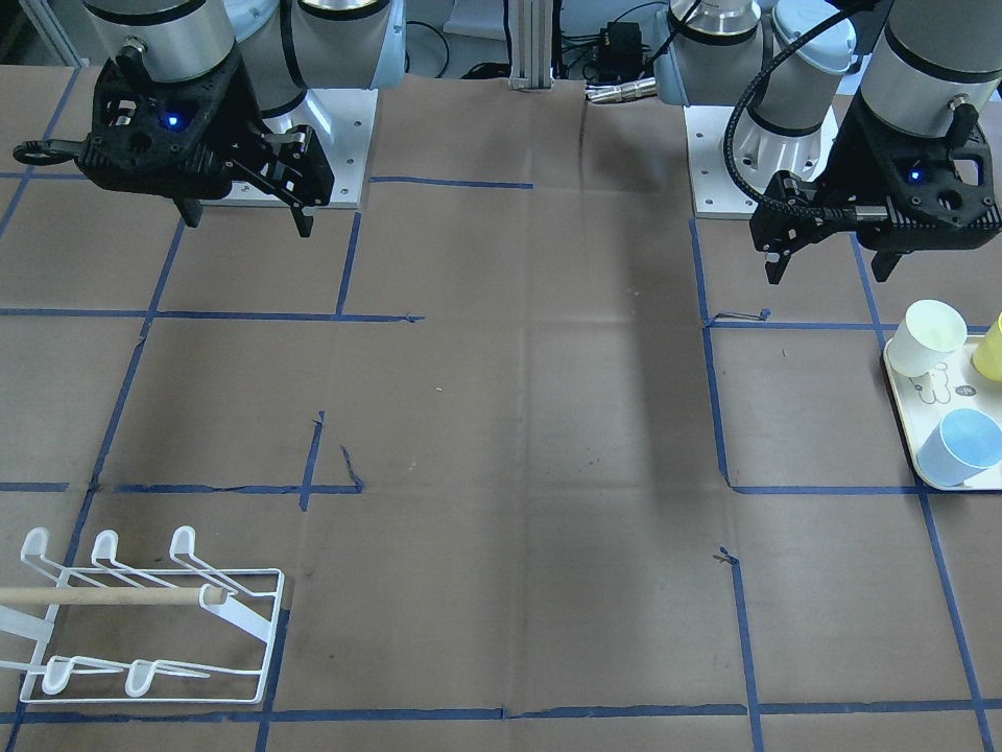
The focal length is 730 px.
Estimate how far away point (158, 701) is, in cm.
72.1
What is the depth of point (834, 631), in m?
0.793
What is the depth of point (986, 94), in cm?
42.4
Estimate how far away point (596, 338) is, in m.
0.958
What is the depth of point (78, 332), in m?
0.934
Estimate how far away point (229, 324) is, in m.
0.945
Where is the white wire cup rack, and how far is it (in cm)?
(183, 654), 74.8 cm
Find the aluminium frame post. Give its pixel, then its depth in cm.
(530, 21), 109.0 cm
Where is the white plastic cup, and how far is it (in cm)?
(928, 331), 94.3 cm
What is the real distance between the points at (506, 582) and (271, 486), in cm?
29.5
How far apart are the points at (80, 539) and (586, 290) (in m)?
0.661
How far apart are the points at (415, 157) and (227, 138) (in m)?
0.635
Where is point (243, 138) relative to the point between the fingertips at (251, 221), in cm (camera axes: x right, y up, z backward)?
3.8, 3.8, 9.6
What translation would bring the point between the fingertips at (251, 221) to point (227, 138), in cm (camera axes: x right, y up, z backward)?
3.7, 3.1, 11.7
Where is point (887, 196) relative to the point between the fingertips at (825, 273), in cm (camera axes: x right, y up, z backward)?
0.1, 3.3, 12.3
